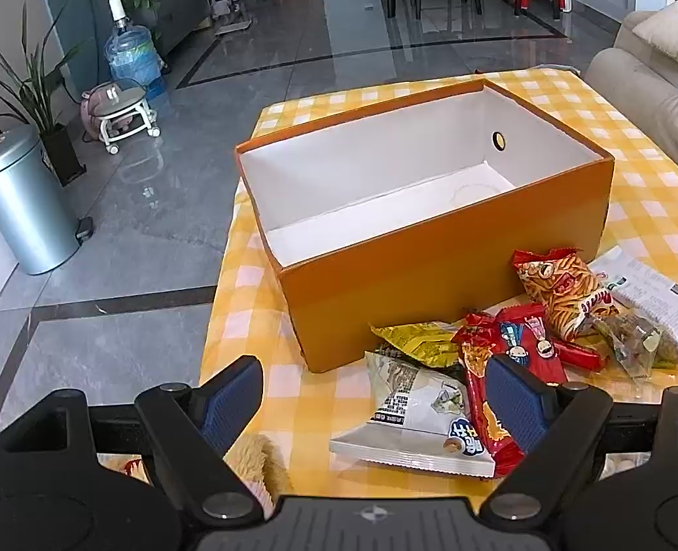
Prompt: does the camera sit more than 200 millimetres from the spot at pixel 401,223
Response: Yes

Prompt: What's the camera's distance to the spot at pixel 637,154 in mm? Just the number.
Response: 547

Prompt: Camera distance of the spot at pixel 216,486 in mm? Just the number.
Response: 67

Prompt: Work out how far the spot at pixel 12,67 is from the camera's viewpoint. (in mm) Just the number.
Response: 1573

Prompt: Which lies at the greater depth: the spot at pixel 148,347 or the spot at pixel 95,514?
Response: spot at pixel 148,347

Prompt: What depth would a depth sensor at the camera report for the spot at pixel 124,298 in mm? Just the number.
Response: 1143

